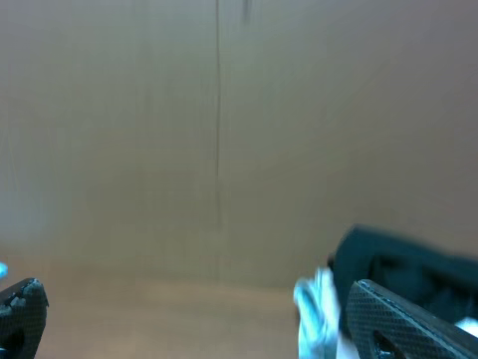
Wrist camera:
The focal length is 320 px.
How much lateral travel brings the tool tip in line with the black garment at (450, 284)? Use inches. right by 11.8
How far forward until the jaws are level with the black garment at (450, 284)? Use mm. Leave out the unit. 222
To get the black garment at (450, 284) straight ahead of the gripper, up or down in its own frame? down
